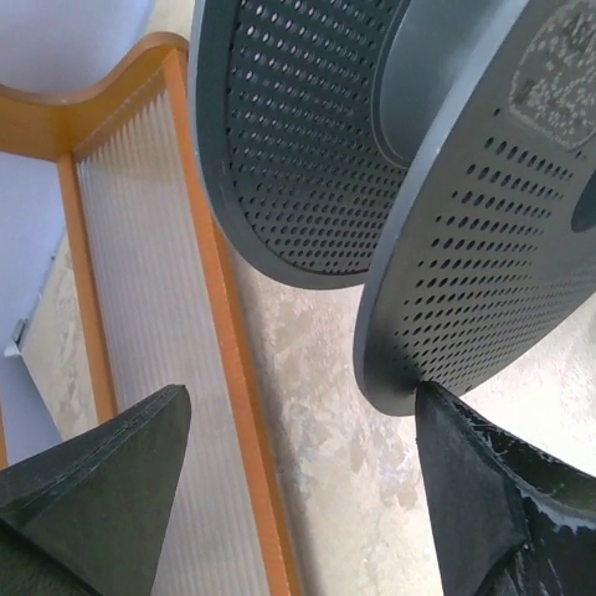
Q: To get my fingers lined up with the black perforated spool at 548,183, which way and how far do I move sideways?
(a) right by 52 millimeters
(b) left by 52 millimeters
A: a
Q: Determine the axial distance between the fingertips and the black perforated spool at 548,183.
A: 9 millimeters
